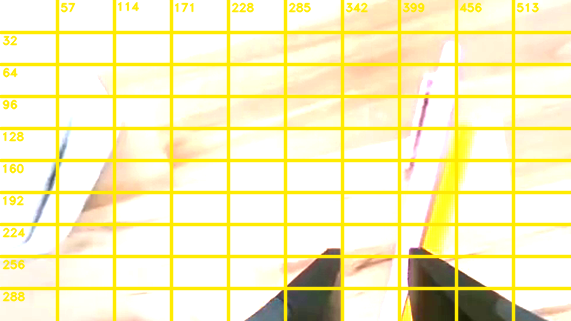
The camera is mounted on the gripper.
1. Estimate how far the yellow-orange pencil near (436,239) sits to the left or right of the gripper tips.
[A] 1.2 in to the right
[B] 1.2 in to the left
[A]
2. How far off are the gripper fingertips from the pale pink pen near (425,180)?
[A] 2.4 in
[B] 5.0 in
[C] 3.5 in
[A]
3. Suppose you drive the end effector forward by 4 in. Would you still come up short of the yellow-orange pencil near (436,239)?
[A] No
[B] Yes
[A]
